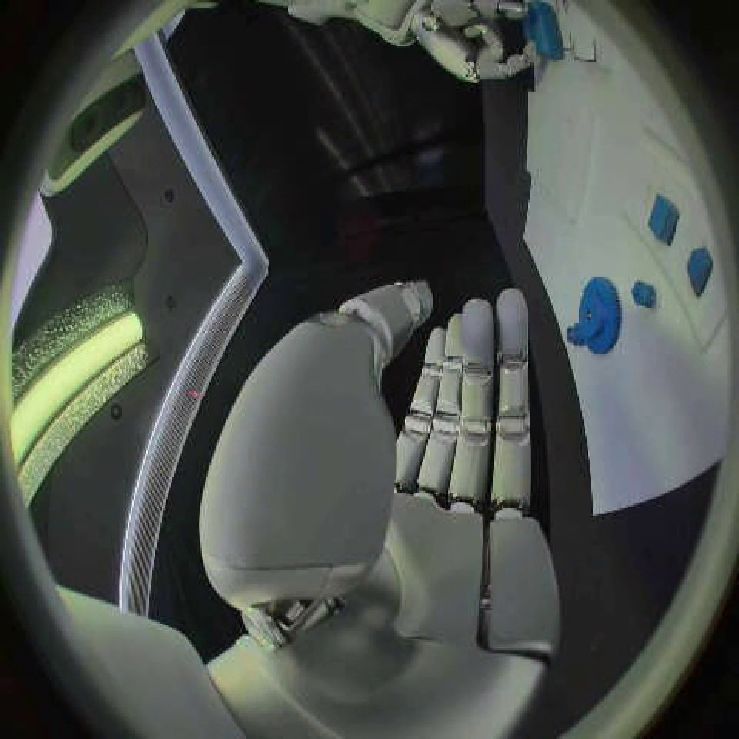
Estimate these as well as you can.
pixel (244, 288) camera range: 1.38 m.
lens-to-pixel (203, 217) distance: 1.11 m.
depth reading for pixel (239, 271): 1.34 m.
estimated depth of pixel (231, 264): 1.32 m.
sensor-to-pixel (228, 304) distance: 1.30 m.
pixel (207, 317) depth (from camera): 1.20 m.
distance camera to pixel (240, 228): 1.31 m.
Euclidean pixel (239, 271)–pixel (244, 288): 0.12 m.
